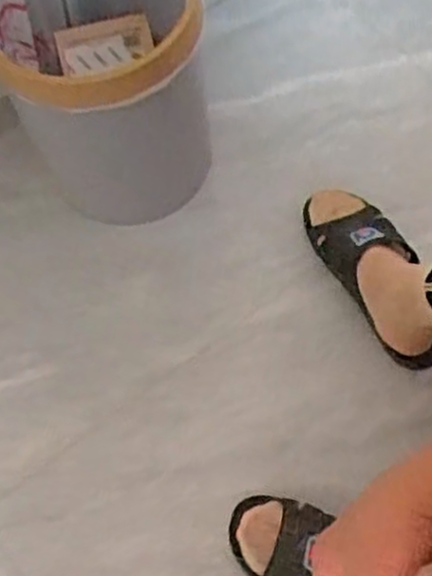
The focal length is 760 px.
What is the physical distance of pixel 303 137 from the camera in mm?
979

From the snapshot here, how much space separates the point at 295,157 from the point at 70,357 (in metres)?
0.375

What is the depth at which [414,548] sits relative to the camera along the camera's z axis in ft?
1.298

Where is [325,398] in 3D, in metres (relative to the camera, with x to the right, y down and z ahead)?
(0.125, 0.126, 0.874)

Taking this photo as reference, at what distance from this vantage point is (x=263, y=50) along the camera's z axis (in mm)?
1055

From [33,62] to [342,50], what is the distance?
0.436 m

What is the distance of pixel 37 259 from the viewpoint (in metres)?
0.948

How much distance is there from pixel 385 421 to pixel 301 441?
0.098 meters

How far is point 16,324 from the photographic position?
922mm

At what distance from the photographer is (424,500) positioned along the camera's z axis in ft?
1.293

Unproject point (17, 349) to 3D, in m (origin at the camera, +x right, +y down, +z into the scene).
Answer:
(-0.234, 0.073, 0.912)

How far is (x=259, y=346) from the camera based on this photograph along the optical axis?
910 millimetres

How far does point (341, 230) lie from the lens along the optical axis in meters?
0.930

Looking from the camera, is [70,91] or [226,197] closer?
[70,91]

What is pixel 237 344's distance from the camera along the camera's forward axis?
91.3cm

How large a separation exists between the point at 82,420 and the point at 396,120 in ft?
1.808

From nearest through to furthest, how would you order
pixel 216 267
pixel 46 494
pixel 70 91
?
pixel 70 91
pixel 46 494
pixel 216 267

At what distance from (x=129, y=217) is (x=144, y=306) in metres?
0.120

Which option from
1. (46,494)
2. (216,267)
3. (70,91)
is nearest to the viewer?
(70,91)

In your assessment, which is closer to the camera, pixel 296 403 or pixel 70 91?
pixel 70 91

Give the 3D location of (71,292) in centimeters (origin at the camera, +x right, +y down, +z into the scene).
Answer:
(-17.6, 0.6, 94.1)

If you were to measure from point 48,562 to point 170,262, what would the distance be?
1.202 ft
